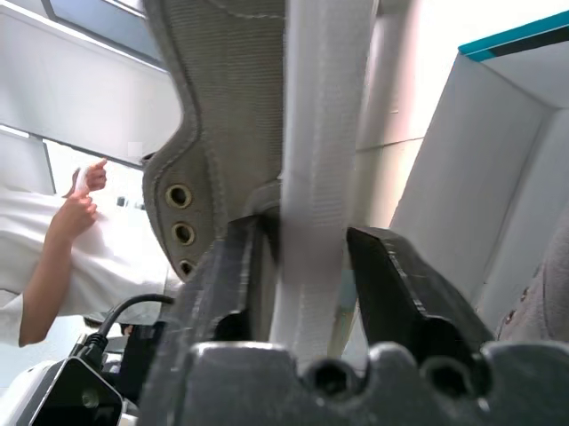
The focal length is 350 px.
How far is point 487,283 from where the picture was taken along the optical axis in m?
0.258

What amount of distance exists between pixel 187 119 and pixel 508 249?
0.821 ft

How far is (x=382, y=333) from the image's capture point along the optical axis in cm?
7.2

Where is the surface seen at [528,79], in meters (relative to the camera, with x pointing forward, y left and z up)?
(0.220, -0.157, 0.085)

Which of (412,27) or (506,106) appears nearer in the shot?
(506,106)

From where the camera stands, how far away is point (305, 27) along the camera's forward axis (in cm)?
7.7

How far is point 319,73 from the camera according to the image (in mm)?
79

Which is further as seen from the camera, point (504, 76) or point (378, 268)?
point (504, 76)

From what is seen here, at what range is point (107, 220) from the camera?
37.60 inches

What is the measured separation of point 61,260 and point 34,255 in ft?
0.269

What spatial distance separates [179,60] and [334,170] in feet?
0.172

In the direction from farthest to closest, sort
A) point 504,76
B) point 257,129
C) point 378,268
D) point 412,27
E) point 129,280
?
point 129,280, point 412,27, point 504,76, point 257,129, point 378,268

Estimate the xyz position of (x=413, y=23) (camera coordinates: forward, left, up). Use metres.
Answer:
(0.437, -0.168, 0.238)

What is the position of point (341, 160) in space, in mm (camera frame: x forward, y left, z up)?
(85, -15, 13)

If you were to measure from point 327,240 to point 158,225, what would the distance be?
0.064m

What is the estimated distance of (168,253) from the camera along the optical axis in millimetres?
132

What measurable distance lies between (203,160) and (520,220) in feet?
0.801

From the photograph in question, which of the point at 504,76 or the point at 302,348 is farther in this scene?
the point at 504,76

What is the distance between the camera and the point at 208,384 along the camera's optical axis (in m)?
0.047

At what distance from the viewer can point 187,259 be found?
5.04 inches

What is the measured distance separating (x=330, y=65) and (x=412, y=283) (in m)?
0.050

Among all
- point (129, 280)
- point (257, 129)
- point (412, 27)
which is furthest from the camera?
point (129, 280)

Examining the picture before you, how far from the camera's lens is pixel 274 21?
0.090 meters
